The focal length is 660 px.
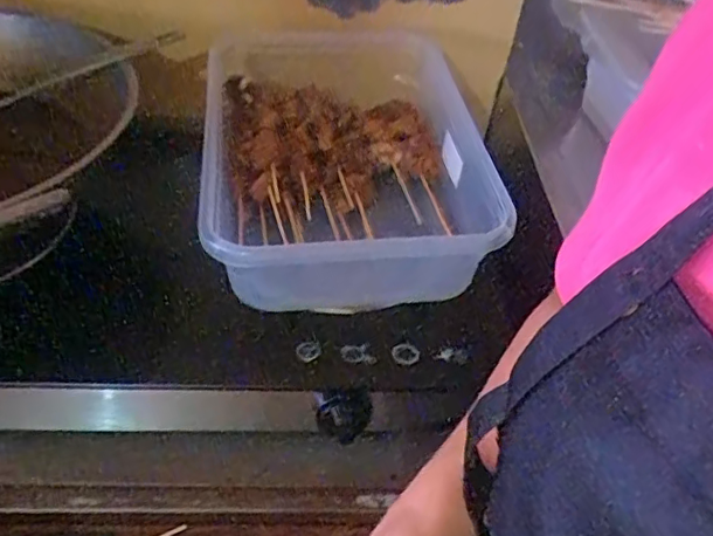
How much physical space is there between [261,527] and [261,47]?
48.8 cm

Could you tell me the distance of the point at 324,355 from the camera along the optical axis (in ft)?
1.944

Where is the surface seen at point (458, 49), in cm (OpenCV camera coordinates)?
(11.3, -24.1, 72.8)

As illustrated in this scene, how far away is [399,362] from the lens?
1.966ft

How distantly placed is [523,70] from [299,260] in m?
0.375

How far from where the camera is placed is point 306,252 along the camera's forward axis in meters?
0.483

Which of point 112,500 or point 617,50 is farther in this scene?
point 617,50

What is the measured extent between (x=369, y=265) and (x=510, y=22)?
41.0 cm

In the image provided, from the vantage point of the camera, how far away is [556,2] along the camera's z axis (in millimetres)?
694

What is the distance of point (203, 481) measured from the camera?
1.888ft

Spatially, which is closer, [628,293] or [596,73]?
[628,293]

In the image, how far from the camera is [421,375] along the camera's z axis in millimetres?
601

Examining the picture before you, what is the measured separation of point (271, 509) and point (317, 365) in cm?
12.9

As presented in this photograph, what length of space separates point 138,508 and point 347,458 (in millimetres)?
183

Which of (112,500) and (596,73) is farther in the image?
(596,73)

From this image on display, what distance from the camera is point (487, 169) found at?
0.612 meters

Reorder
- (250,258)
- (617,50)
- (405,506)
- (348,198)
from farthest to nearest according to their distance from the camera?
(617,50) → (348,198) → (250,258) → (405,506)

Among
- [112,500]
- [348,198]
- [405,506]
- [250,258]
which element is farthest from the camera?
[348,198]

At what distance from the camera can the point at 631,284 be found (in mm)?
245

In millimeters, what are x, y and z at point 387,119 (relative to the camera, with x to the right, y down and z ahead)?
(33, -160, 711)

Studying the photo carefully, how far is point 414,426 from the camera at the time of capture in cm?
60.0

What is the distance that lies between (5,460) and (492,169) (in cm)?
50.2

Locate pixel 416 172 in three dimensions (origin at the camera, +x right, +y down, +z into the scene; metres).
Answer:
(0.061, -0.096, 0.666)
